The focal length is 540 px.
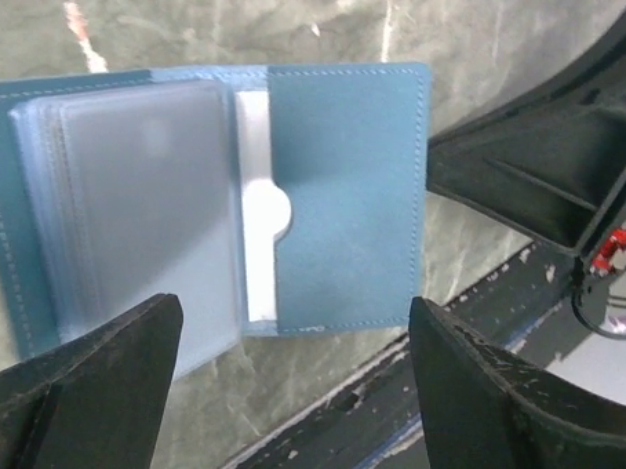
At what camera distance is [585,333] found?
0.43m

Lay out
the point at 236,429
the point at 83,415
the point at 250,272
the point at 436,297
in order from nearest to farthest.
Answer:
the point at 83,415
the point at 250,272
the point at 236,429
the point at 436,297

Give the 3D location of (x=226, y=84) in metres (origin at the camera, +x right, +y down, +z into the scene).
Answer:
(-0.029, -0.050, 0.181)

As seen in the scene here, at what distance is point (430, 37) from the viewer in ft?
0.80

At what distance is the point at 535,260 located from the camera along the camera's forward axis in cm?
35.4

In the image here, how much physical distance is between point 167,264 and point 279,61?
0.09 meters

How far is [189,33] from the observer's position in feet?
0.59

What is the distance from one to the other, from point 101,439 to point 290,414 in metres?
0.17

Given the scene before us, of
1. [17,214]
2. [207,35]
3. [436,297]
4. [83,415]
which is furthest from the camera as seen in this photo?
[436,297]

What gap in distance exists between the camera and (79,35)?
15.9 centimetres

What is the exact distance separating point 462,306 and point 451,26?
0.512 feet

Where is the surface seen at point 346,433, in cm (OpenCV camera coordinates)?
(1.8, 10.6, 28.5)

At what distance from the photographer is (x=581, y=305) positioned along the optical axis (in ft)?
1.29

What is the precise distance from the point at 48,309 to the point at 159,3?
0.334 feet

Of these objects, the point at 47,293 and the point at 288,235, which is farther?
the point at 288,235

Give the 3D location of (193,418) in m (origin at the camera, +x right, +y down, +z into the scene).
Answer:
(-0.050, 0.077, 0.224)

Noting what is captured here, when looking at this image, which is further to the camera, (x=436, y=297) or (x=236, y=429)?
(x=436, y=297)

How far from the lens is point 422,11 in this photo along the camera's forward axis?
0.24m

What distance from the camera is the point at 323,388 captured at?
0.872 feet

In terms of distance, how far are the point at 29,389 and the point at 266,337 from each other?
0.513 feet

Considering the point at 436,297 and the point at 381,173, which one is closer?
the point at 381,173

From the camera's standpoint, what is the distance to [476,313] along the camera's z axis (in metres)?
0.33

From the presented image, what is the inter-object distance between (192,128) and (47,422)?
10.8 centimetres
